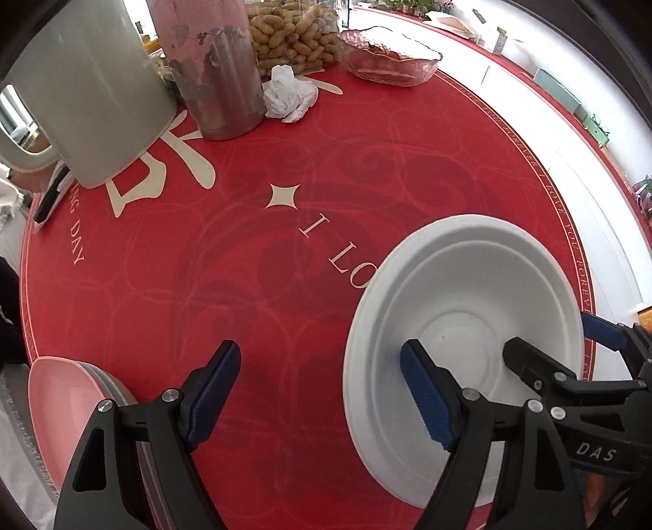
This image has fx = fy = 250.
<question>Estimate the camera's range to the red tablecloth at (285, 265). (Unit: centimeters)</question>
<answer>14.5 cm</answer>
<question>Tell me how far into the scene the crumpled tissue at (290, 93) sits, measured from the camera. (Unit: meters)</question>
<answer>0.170 m</answer>
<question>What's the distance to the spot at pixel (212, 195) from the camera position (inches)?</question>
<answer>6.4 in</answer>
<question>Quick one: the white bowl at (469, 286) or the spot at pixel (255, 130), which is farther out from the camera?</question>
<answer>The spot at pixel (255, 130)</answer>
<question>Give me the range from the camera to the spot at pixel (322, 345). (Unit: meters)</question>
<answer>0.130 m</answer>
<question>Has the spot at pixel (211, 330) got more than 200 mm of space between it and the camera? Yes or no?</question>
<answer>No</answer>
